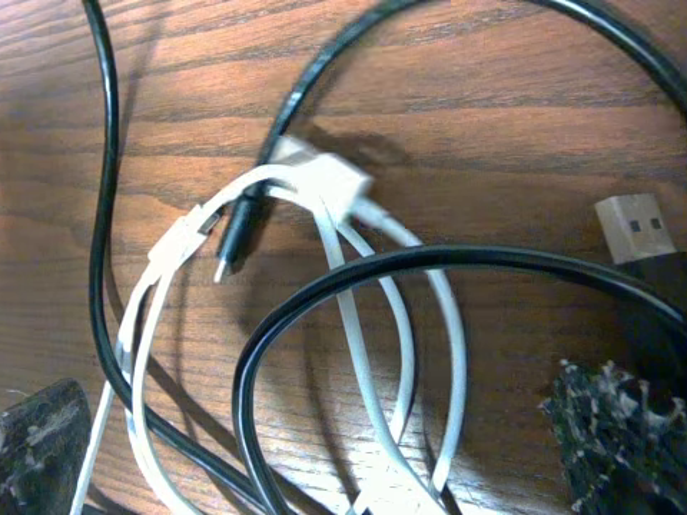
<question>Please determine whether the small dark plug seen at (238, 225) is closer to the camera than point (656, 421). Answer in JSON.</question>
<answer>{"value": false}</answer>
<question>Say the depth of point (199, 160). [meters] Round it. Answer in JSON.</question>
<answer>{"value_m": 0.14}</answer>
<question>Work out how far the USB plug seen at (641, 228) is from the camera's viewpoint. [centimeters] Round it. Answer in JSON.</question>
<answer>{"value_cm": 10}</answer>
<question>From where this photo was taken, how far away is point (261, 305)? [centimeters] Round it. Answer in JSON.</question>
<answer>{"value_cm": 13}</answer>
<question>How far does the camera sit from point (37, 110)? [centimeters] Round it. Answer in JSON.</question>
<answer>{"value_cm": 18}</answer>
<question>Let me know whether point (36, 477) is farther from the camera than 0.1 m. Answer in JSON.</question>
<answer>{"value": false}</answer>
